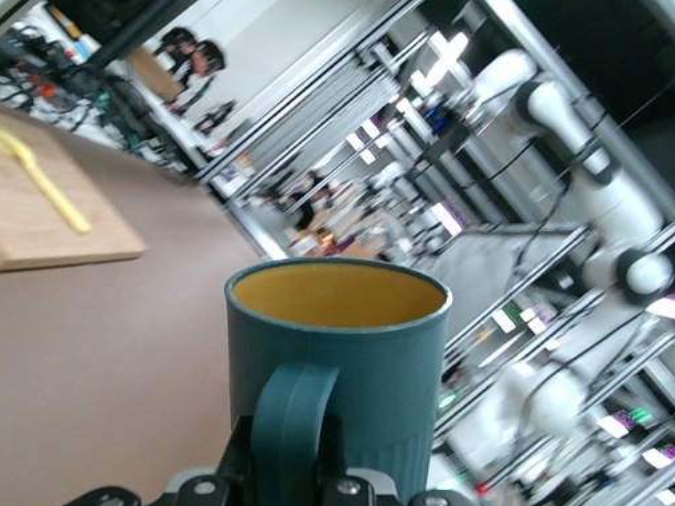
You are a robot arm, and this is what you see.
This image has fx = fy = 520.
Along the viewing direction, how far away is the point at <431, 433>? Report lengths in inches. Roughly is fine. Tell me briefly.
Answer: The point at <431, 433> sits 7 in from the camera.
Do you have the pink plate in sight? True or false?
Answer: False.
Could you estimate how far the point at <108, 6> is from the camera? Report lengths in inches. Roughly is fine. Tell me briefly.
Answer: The camera is separated from the point at <108, 6> by 46 in.
